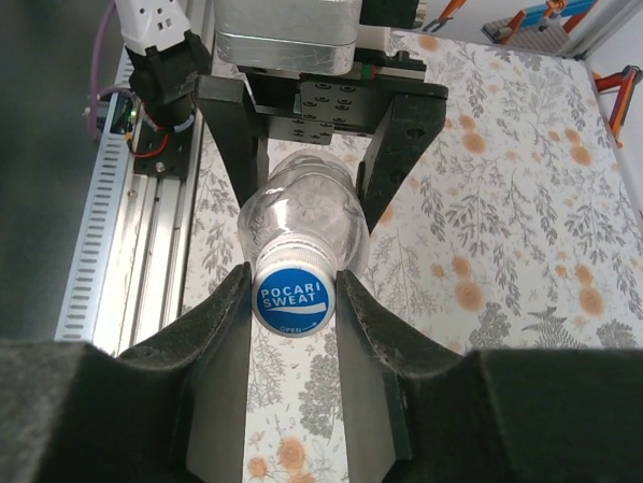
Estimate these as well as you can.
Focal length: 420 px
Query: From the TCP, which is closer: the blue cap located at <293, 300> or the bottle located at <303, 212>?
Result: That would be the blue cap.
